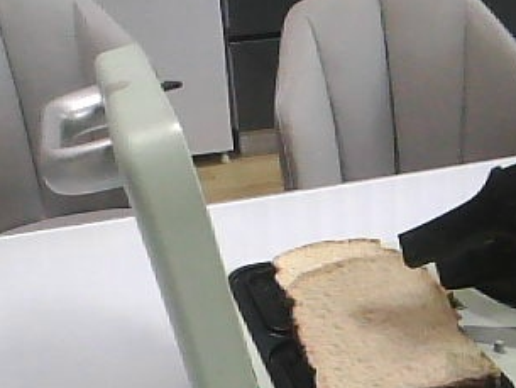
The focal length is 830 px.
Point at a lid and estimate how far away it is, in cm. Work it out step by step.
Location: (154, 160)
Endpoints: (146, 246), (209, 226)
Apparent size = √((209 − 146)² + (246 − 226)²) = 66 px
Actual size ≈ 2.9 cm
Distance from the camera = focal length × actual size ÷ apparent size = 830 × 2.9 ÷ 66 = 36.5 cm
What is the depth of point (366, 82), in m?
1.44
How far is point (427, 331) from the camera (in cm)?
51.2
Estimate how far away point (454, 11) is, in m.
1.44
